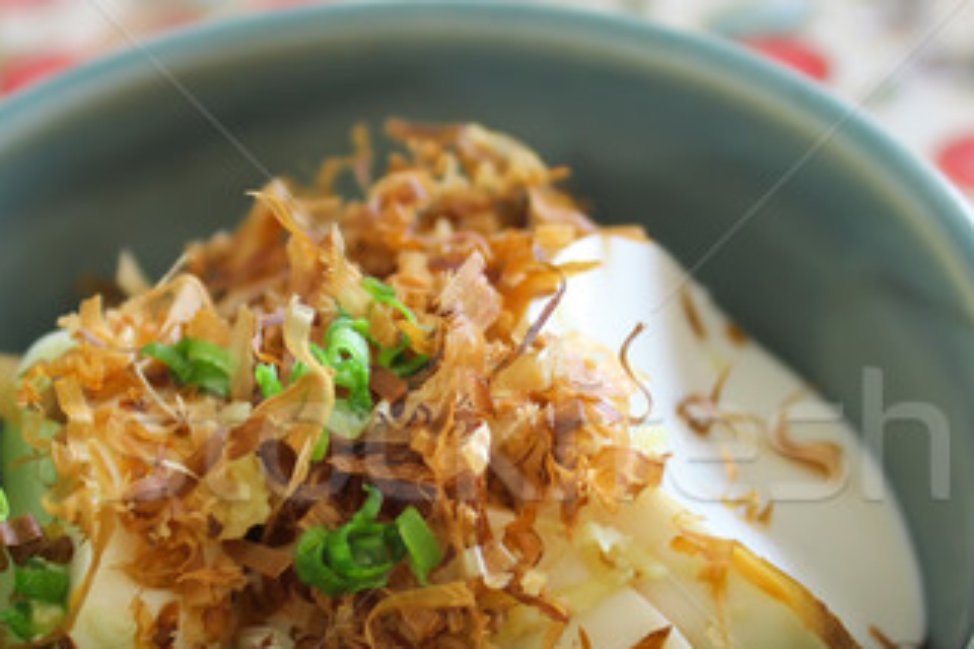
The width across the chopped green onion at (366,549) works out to 0.01 metres.
